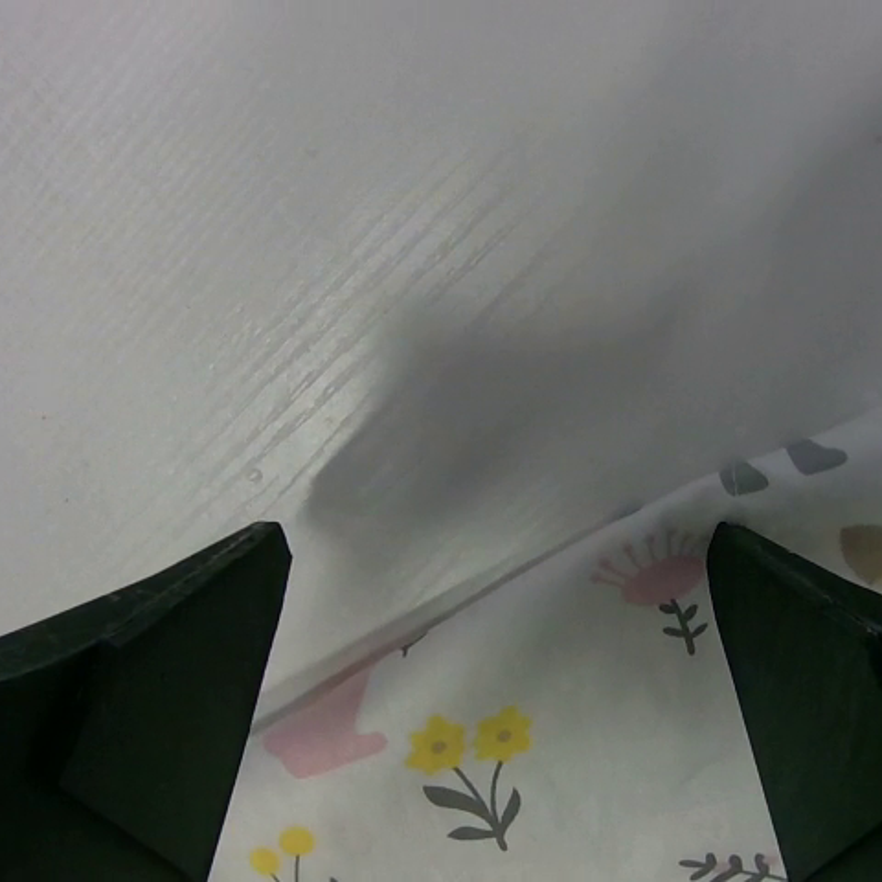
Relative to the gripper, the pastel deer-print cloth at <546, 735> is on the right.
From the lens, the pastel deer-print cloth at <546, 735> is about seventeen centimetres away.
